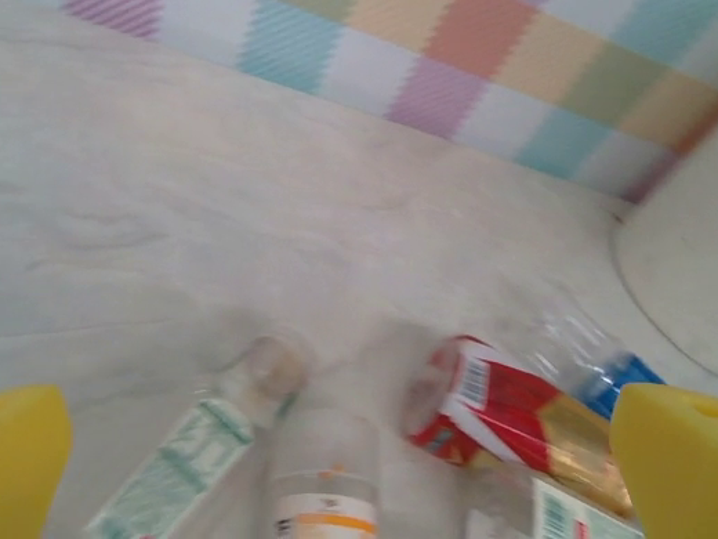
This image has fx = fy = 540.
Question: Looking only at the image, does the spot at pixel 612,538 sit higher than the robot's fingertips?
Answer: No.

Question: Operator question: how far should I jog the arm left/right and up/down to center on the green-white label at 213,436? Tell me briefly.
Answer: Just 5.6 cm to the left and 12.9 cm down.

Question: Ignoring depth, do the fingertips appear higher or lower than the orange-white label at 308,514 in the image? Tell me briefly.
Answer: In the image, the fingertips appear higher than the orange-white label at 308,514.

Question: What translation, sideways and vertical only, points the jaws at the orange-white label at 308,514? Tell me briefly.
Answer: Shift it 1.3 cm to the left and 16.1 cm down.

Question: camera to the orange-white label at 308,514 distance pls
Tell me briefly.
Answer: Depth: 24.6 cm.

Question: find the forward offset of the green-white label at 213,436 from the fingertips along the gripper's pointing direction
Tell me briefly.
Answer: 10.8 cm along the approach axis.

